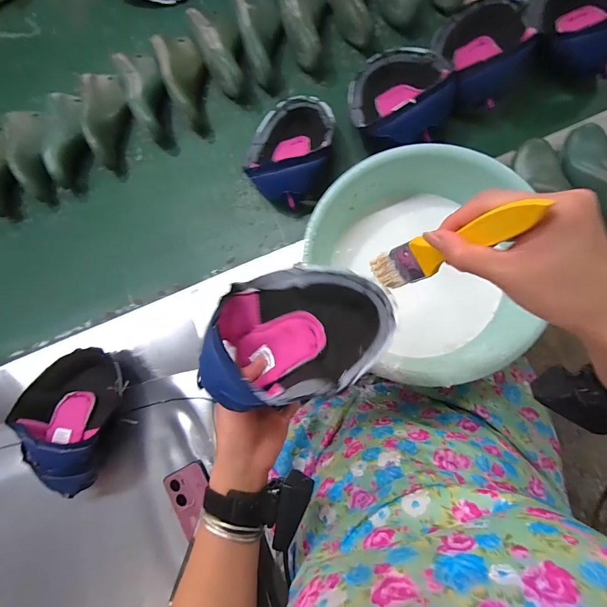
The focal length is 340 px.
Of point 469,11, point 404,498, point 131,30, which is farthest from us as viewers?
point 131,30

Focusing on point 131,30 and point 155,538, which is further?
point 131,30

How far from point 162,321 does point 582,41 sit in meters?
0.798

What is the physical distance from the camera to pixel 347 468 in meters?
0.393

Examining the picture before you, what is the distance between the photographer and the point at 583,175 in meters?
0.486

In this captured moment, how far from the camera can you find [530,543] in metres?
0.205

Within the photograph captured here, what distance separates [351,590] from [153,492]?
457 mm

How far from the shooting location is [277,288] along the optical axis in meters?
0.378

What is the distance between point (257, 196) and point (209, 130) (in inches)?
6.44

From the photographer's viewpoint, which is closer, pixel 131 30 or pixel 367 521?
pixel 367 521

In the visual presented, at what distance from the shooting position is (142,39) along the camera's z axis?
70.2cm

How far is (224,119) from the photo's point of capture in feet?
2.154

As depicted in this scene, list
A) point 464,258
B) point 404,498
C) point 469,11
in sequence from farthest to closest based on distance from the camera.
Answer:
1. point 469,11
2. point 404,498
3. point 464,258

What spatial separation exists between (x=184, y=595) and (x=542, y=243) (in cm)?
39.2

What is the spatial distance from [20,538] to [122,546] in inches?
8.61

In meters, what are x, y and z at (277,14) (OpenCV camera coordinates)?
(-0.049, -0.545, 0.645)

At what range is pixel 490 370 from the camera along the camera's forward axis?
40.9 centimetres

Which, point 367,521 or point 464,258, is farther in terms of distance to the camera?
point 367,521

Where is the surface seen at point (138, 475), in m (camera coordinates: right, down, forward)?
(-0.274, 0.286, 0.568)

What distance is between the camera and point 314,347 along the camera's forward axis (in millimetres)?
340

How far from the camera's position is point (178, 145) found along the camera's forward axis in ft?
2.190

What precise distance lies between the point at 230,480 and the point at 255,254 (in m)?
0.391

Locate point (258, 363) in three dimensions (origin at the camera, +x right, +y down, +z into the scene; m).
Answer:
(-0.047, 0.062, 0.358)
